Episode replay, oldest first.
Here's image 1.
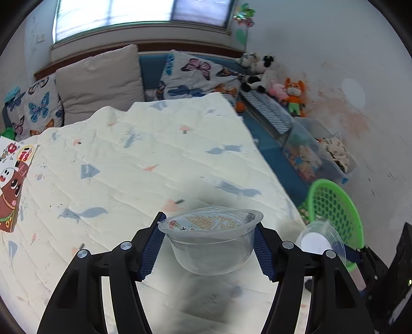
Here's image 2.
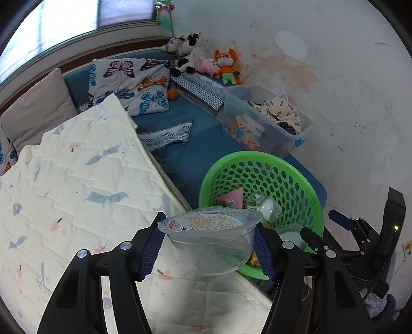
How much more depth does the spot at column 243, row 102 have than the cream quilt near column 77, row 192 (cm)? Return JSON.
{"answer_cm": 40.0}

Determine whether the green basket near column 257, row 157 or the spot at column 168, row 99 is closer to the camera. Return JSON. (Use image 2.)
{"answer": "green basket near column 257, row 157"}

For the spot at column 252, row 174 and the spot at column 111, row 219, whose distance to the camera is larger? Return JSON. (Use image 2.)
{"answer": "spot at column 252, row 174"}

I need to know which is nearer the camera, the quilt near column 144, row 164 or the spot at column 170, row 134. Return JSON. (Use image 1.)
{"answer": "quilt near column 144, row 164"}

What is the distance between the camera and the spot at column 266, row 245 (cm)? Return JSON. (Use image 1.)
{"answer_cm": 8.0}

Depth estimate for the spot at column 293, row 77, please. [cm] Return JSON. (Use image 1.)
{"answer_cm": 89.2}

